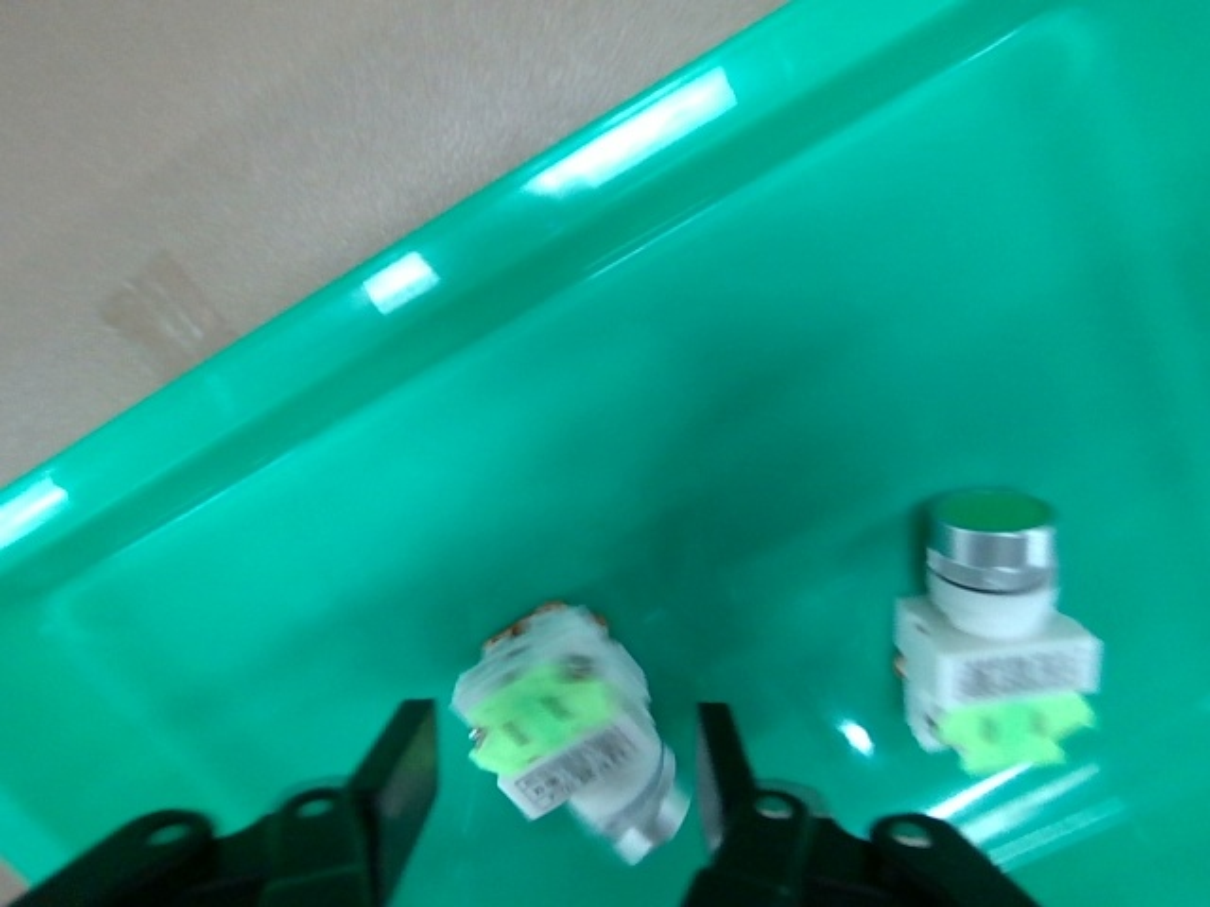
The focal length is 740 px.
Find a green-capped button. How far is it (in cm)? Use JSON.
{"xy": [570, 739], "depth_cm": 16.9}
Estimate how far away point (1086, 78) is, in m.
0.151
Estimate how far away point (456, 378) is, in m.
0.170
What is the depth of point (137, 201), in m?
0.154
